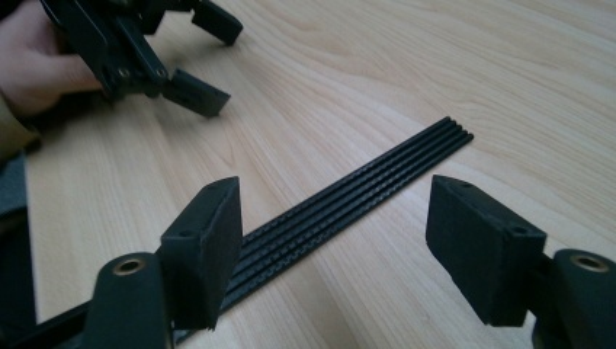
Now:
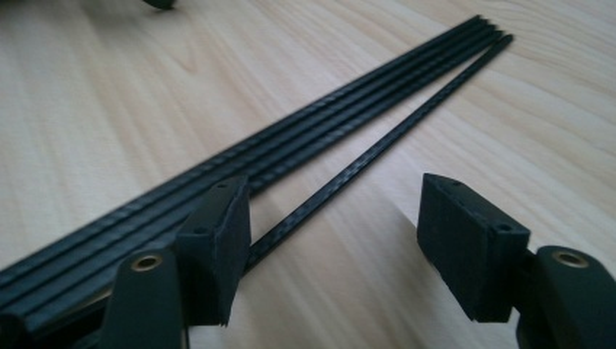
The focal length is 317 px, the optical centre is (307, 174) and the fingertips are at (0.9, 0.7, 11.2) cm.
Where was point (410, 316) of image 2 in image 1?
out of view
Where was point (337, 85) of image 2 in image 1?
[338, 177]
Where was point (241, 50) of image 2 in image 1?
[267, 148]
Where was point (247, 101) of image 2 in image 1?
[271, 190]
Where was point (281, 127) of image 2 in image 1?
[294, 212]
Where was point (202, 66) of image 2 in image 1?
[239, 161]
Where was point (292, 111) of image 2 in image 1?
[305, 198]
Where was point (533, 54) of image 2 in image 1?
[490, 148]
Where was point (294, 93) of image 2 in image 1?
[305, 184]
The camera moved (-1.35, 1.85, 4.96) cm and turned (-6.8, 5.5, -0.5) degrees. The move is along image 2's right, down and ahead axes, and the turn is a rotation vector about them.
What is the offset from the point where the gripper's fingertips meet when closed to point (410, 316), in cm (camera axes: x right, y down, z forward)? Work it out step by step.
Same point in image 1: out of view, so can't triangulate
Depth by eye ≈ 9.5 cm
Right of the camera = (x − centre x) × depth ÷ focal length = (410 − 307) × 9.5 ÷ 317 = 3.1 cm
Down from the camera = (y − centre y) × depth ÷ focal length = (316 − 174) × 9.5 ÷ 317 = 4.3 cm
Offset = (right, down, depth) − fingertips = (3.1, 4.3, 9.5) − (0.9, 0.7, 11.2) = (2.2, 3.6, -1.7) cm
Between the fingers? no
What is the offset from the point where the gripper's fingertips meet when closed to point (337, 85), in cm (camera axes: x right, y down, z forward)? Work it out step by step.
Same point in image 1: (338, 177)
Lens distortion: small
Without the rotation = (338, 177) rotated by (6.8, -5.5, 0.5) degrees = (308, 139)
Disparity in y = 139 − 85 = 54 px
Pixels from centre = 139 − 174 = -35 px
Depth = (focal length × move down − pixels from centre × move ahead) ÷ disparity = (317 × 1.85 − (-35) × 4.96) ÷ 54 = (586.45 − (-173.6)) ÷ 54 = 760.05 ÷ 54 = 14.1 cm
Right of the camera = (x − centre x) × depth ÷ focal length = (337 − 307) × 14.1 ÷ 317 = 1.3 cm
Down from the camera = (y − centre y) × depth ÷ focal length = (85 − 174) × 14.1 ÷ 317 = -4.0 cm
Offset = (right, down, depth) − fingertips = (1.3, -4.0, 14.1) − (0.9, 0.7, 11.2) = (0.4, -4.7, 2.9) cm
Between the fingers? no
